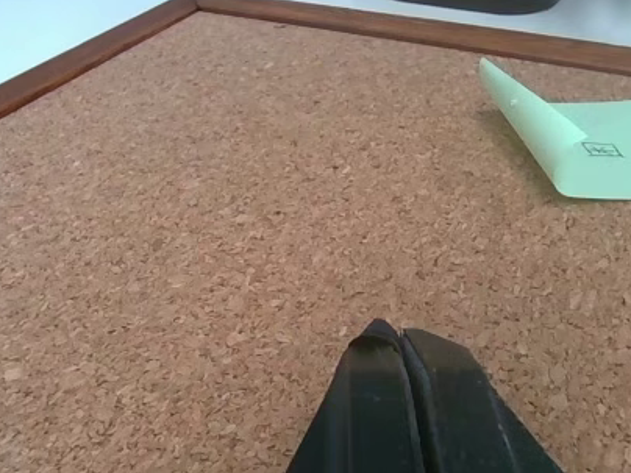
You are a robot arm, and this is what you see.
farther from camera (the surface at (199, 455) vs the surface at (142, 3)): surface at (142, 3)
estimated depth of the surface at (86, 362) (cm): 12
the surface at (377, 133) range from camera (cm): 18
sensor-to-surface at (478, 331) distance (cm): 12
the surface at (211, 166) camera range (cm): 18
the surface at (53, 348) z-depth (cm): 13
